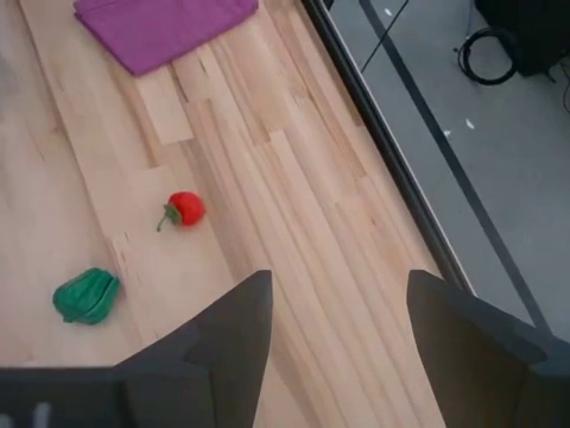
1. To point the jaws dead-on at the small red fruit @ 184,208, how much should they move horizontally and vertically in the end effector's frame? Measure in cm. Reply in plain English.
The gripper should go 14.9 cm to the left and 8.6 cm down.
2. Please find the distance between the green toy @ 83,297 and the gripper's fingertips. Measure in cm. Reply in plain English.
Something like 34.0 cm.
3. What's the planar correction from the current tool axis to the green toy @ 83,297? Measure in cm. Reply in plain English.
The alignment correction needed for the green toy @ 83,297 in gripper coordinates is 22.3 cm to the left and 14.3 cm down.
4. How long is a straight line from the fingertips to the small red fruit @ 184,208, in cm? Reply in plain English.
About 35.1 cm.
